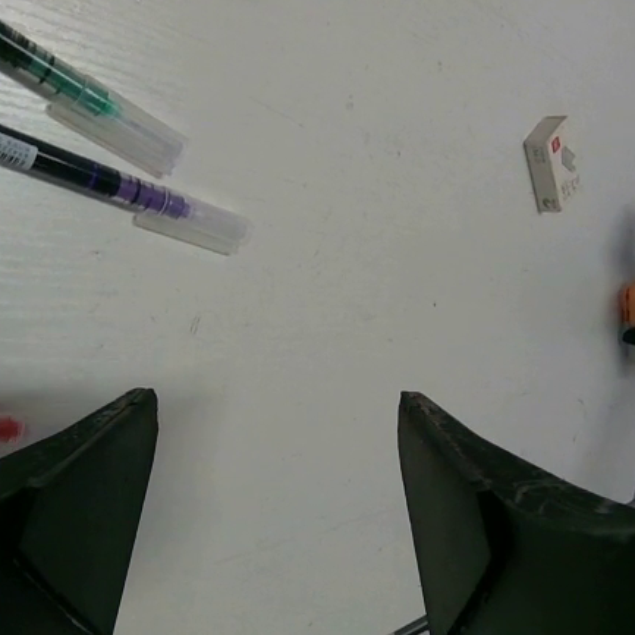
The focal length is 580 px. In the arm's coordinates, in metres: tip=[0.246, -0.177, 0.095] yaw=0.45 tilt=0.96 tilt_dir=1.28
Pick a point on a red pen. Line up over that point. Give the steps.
Red pen: at (10, 428)
Where the gripper would land: (122, 346)
Gap right in the picture ~ -0.041 m
Gap up in the picture ~ -0.019 m
Picture right, in the arm's axes = (cos(yaw), sin(yaw)) = (cos(0.45), sin(0.45)) = (0.900, 0.435)
Picture up, in the arm's axes = (-sin(yaw), cos(yaw)) = (-0.435, 0.900)
Move = gap right * picture right + gap up * picture up = -0.041 * (0.900, 0.435) + (-0.019) * (-0.435, 0.900) = (-0.029, -0.035) m
Goal = tip + move = (0.246, -0.177) + (-0.029, -0.035) = (0.217, -0.212) m
Length of the move = sqrt((-0.029)**2 + (-0.035)**2) = 0.045 m
Already lined up (within 0.02 m)? 0.045 >= 0.02, so no
